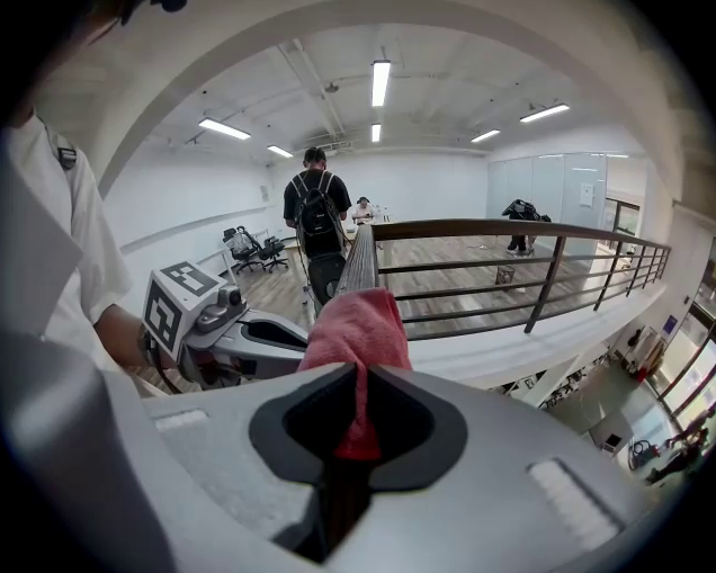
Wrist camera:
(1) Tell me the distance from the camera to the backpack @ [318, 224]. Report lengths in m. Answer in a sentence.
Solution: It's 1.11 m away.
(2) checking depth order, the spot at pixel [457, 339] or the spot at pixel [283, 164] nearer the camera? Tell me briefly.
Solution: The spot at pixel [457, 339], by the look of it.
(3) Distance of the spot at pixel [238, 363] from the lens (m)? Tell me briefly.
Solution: 0.14 m, roughly.
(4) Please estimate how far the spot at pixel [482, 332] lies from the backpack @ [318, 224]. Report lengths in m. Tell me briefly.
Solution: 1.43 m
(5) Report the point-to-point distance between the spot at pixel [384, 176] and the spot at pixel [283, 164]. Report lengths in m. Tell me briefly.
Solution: Roughly 3.41 m in a straight line.
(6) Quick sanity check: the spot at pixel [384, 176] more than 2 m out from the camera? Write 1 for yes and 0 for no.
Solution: 1
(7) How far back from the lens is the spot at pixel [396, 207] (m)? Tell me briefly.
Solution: Somewhere near 5.17 m.
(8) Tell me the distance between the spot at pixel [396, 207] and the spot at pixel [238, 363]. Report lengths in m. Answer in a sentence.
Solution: My estimate is 5.84 m.
